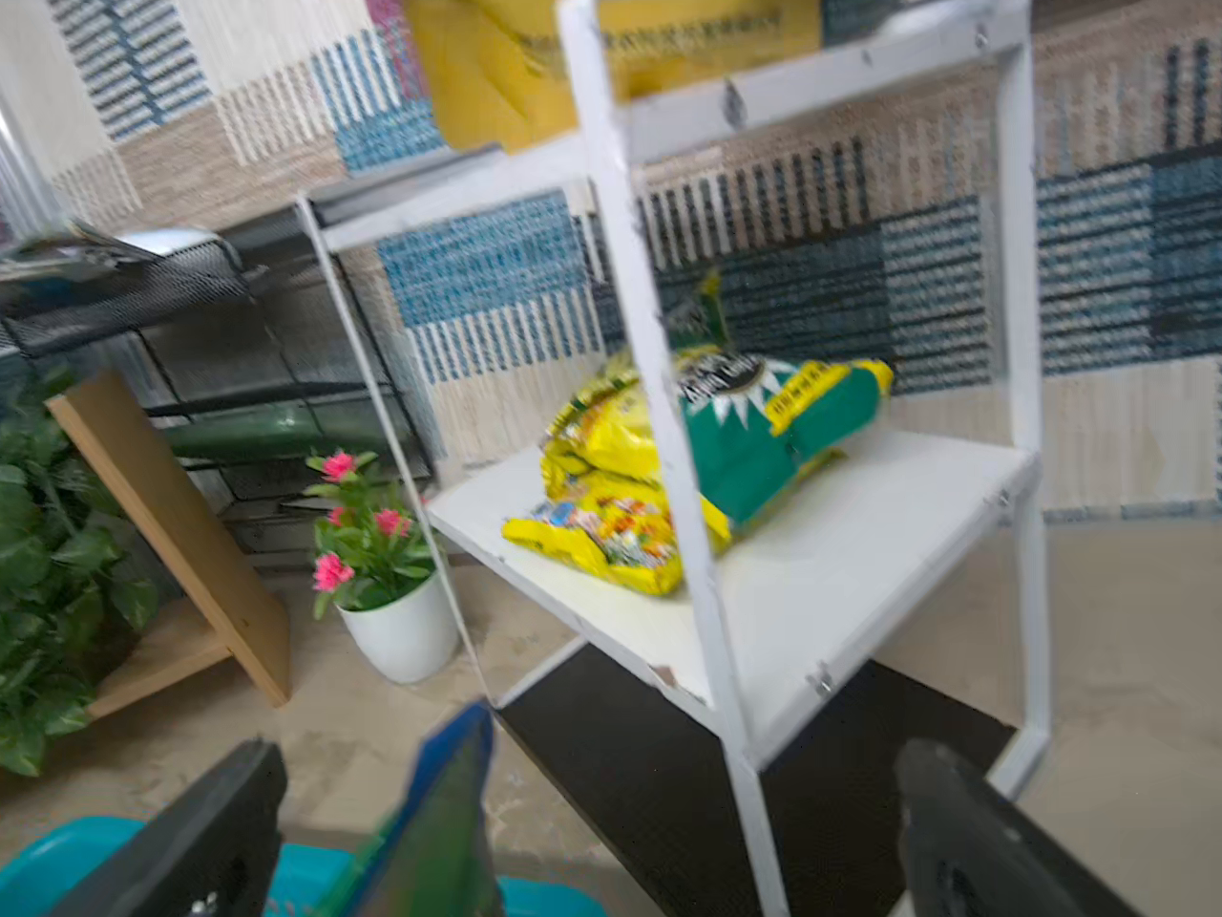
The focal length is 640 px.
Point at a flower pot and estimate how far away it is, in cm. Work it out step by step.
Location: (406, 635)
Endpoints: (361, 652), (452, 616)
Size in pixels = √((452 − 361)² + (652 − 616)²) = 98 px
True size ≈ 8.0 cm
Depth = focal length × true size / size in pixels = 640 × 8.0 / 98 = 52.2 cm
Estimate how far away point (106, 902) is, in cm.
6.4
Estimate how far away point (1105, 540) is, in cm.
49.2
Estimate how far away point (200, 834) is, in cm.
7.6
